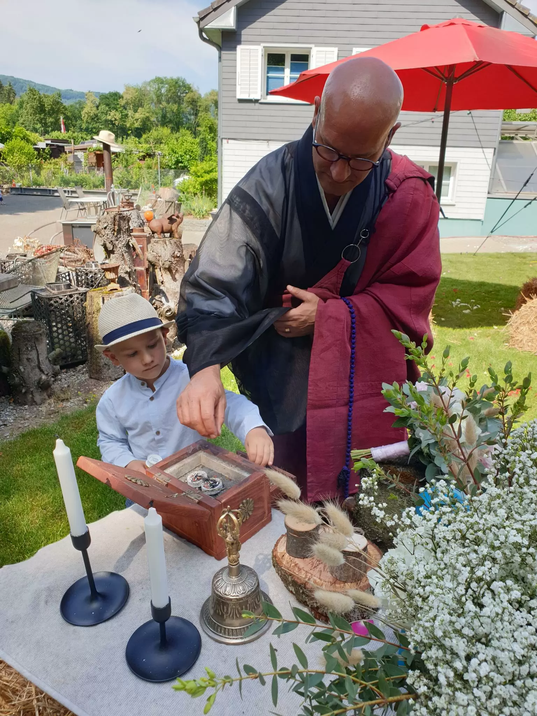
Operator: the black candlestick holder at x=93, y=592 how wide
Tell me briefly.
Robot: The estimated width of the black candlestick holder at x=93, y=592 is 88 millimeters.
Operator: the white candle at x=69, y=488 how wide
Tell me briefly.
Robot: The estimated width of the white candle at x=69, y=488 is 21 millimeters.
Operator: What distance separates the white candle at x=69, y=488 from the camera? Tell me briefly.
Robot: The range from the camera to the white candle at x=69, y=488 is 895 millimeters.
